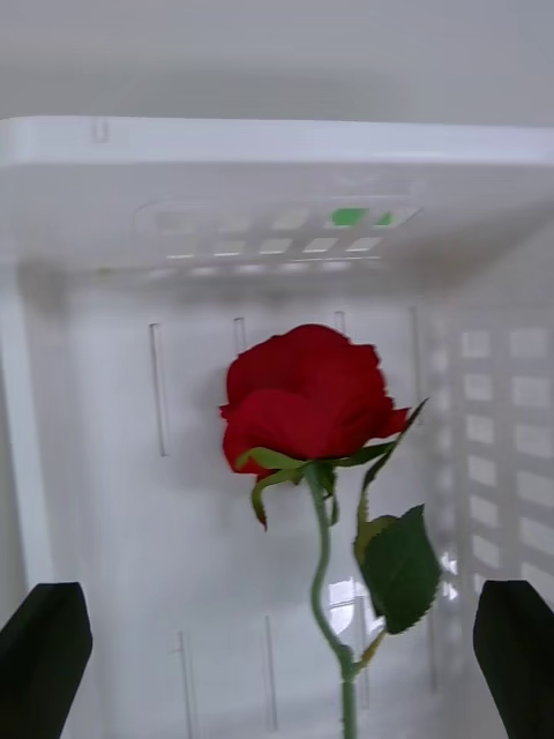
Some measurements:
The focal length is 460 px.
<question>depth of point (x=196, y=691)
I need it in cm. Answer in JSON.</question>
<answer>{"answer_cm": 26.4}</answer>
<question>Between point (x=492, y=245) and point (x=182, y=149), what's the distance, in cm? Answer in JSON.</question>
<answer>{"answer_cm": 16.8}</answer>
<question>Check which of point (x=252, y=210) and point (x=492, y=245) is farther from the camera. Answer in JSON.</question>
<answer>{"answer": "point (x=492, y=245)"}</answer>
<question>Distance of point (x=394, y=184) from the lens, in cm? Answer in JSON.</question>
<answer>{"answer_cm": 18.0}</answer>
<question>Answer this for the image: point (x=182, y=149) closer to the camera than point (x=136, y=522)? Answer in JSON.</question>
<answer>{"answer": true}</answer>
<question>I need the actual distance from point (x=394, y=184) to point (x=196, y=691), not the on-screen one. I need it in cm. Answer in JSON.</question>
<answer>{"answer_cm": 29.1}</answer>
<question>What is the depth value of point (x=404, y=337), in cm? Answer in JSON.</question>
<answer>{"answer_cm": 28.0}</answer>
